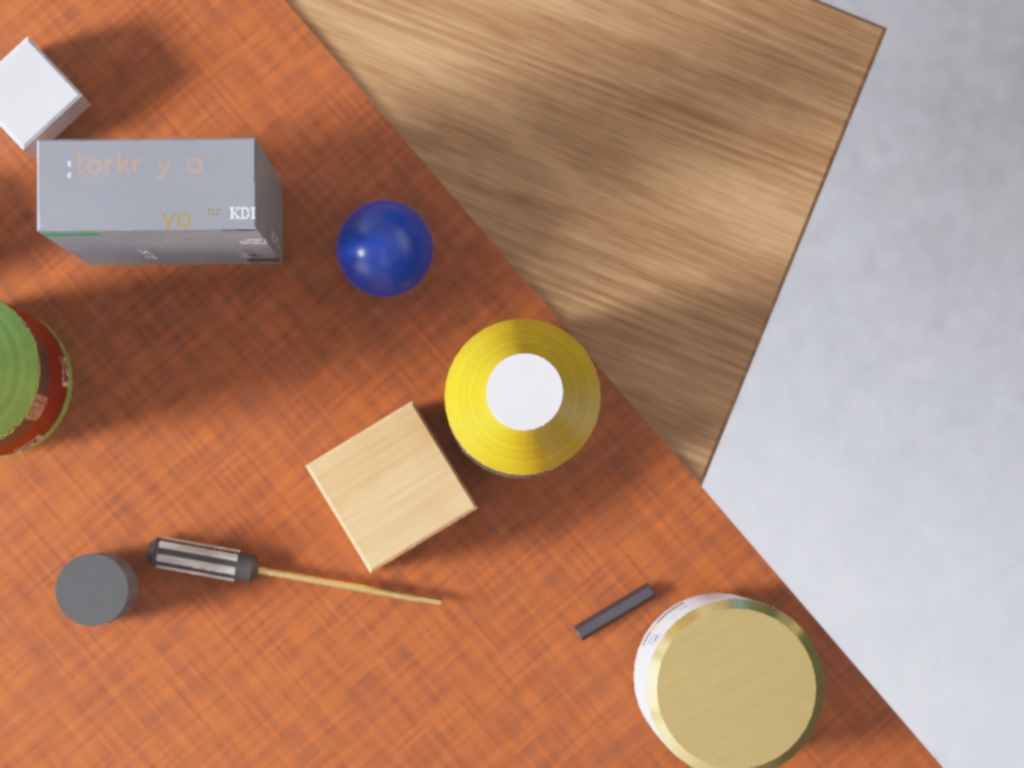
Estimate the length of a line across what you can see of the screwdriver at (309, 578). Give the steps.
Real size ≈ 13.2 cm
Edges: (147, 549), (441, 602)
Size in the image = √((441 - 147)² + (602 - 549)²) = 299 px
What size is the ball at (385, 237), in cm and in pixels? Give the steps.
Real size ≈ 4.2 cm
Edges: (385, 200), (385, 296)
Size in the image = 296 - 200 = 96 px
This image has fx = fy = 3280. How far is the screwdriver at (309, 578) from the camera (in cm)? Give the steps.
Depth = focal length · real size / size in the image = 3280 · 13.2 / 299 = 144.8 cm
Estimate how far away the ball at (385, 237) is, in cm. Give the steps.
Depth = focal length · real size / size in the image = 3280 · 4.2 / 96 = 143.5 cm
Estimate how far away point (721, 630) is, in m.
1.36
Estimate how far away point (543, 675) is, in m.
1.47
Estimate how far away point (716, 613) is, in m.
1.36
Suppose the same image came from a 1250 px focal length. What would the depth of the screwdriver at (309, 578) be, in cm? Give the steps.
Depth = focal length · real size / size in the image = 1250 · 13.2 / 299 = 55.2 cm
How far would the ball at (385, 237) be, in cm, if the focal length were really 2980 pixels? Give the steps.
Depth = focal length · real size / size in the image = 2980 · 4.2 / 96 = 130.4 cm
